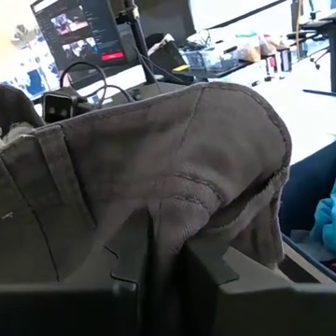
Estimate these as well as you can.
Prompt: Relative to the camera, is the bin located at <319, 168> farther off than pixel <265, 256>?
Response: Yep.

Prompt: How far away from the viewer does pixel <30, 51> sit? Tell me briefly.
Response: Roughly 287.3 cm.

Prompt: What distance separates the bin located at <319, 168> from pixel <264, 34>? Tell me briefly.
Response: Close to 196.0 cm.

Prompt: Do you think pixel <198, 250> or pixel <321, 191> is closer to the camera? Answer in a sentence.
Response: Pretty sure it's pixel <198, 250>.

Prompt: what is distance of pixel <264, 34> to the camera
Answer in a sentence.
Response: The depth is 222.8 cm.

